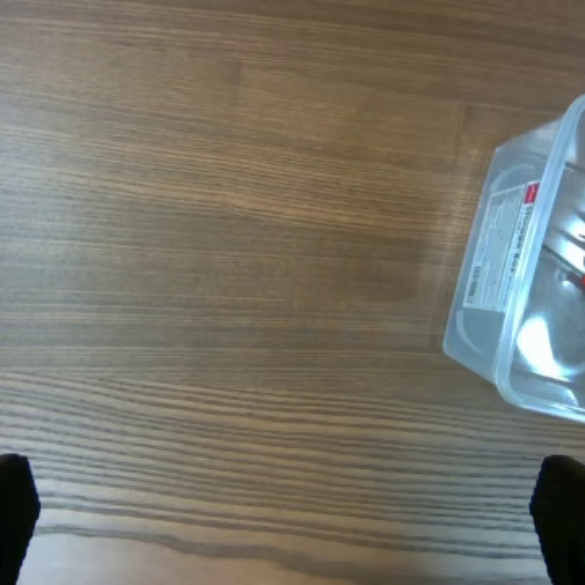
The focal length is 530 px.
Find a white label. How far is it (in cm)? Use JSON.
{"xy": [509, 205], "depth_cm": 33.0}
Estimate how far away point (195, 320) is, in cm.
36.2
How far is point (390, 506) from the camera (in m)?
0.398
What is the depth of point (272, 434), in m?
0.378
